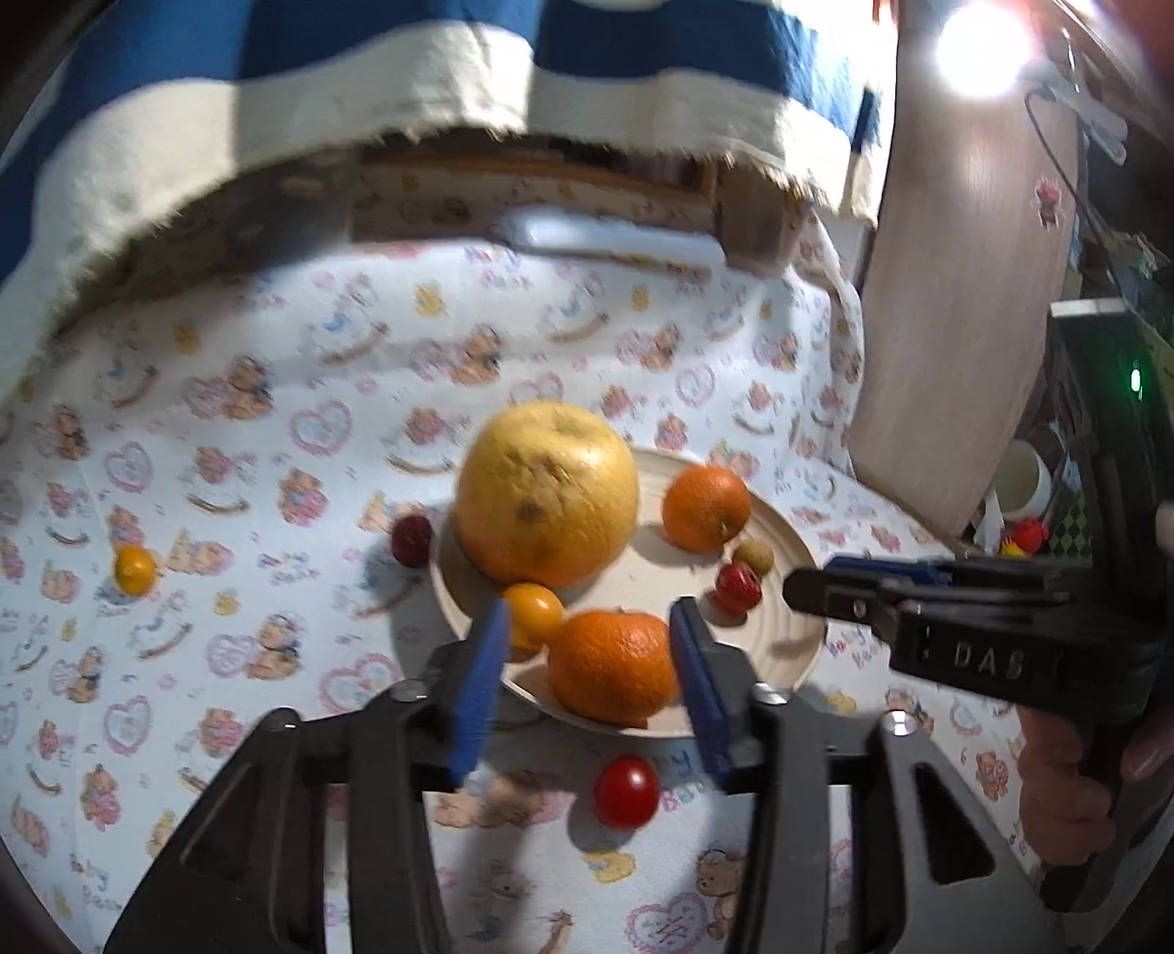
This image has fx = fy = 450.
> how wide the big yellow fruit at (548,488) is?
8.0 centimeters
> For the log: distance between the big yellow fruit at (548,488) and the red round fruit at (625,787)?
11.2 centimeters
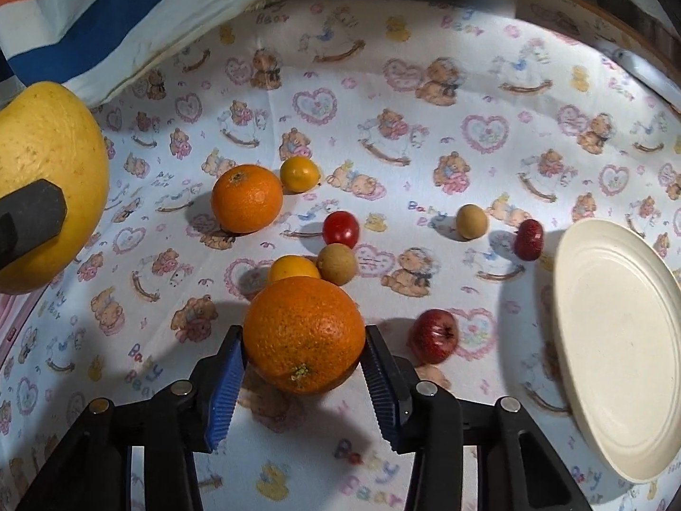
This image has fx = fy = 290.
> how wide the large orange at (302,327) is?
4.4 centimeters
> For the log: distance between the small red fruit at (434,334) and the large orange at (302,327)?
6.5 centimeters
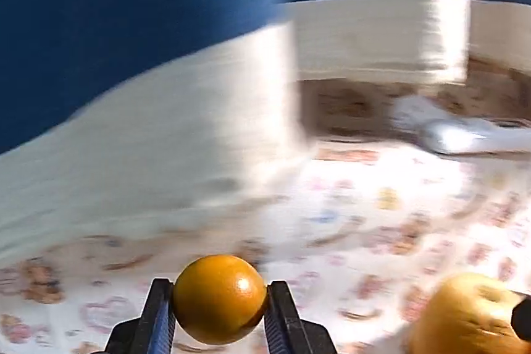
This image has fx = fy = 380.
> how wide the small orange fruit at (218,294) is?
2.8 centimeters
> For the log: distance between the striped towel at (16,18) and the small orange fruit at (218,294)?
12.2 centimeters
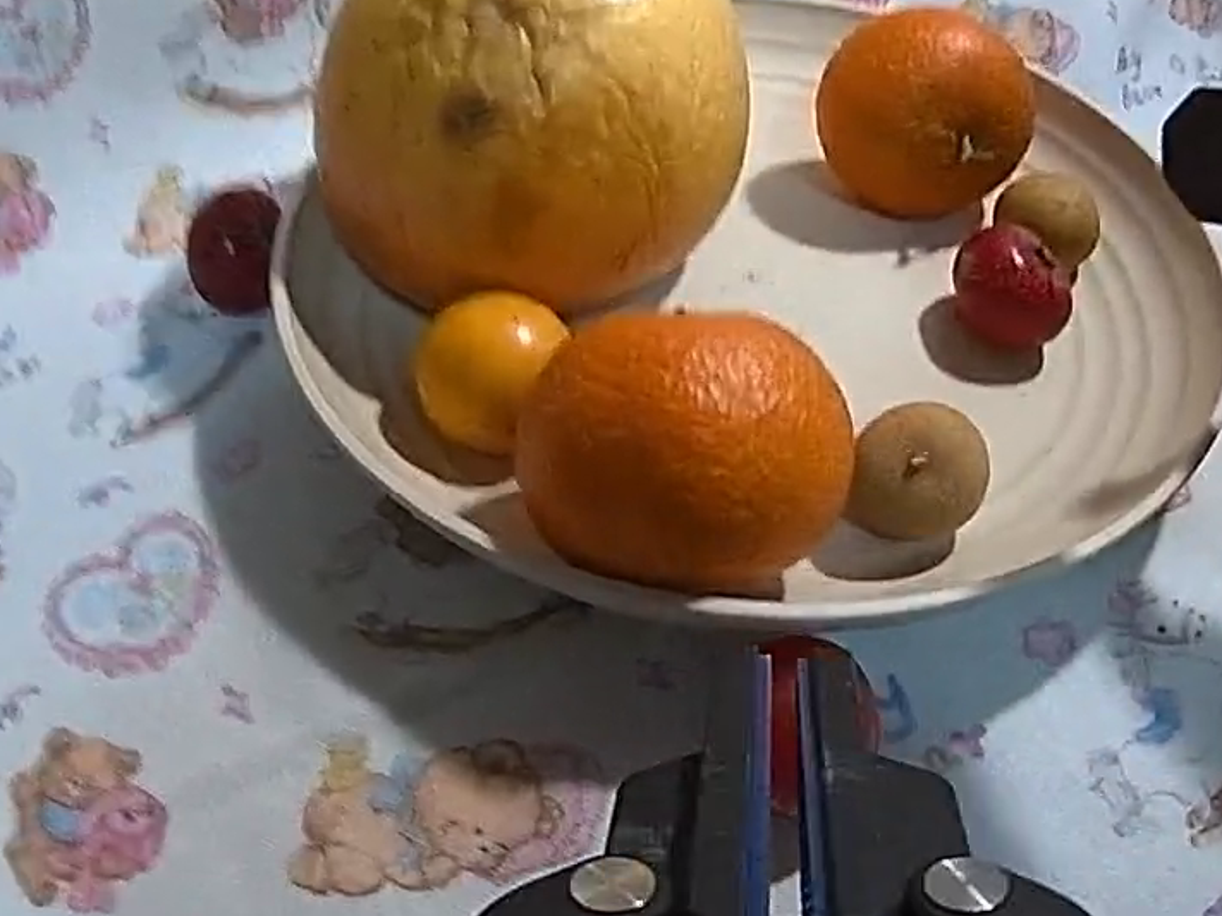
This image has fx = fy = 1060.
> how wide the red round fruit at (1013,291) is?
2.4 centimeters
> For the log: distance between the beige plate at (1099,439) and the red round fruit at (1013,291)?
3.4 centimeters
